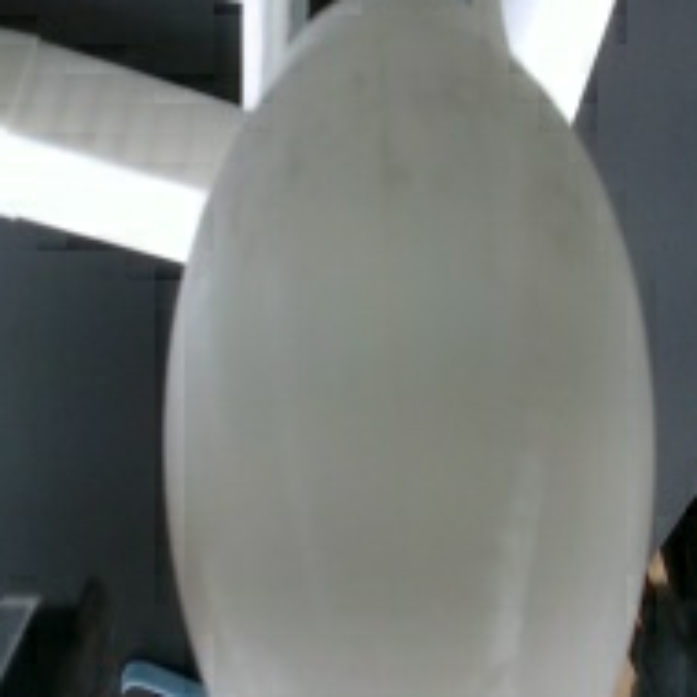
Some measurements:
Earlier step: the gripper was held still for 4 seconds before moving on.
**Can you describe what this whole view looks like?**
A large, smooth, pale oval object fills most of the view, with a narrower part at the top. Behind it are dark grey surfaces and bright white strips, and a bit of something blue shows at the bottom left.

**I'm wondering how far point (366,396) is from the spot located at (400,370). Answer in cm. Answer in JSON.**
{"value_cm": 0.3}

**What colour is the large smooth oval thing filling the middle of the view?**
It is a pale greyish white.

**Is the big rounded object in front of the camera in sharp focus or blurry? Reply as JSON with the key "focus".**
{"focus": "blurry"}

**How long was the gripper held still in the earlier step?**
4 seconds

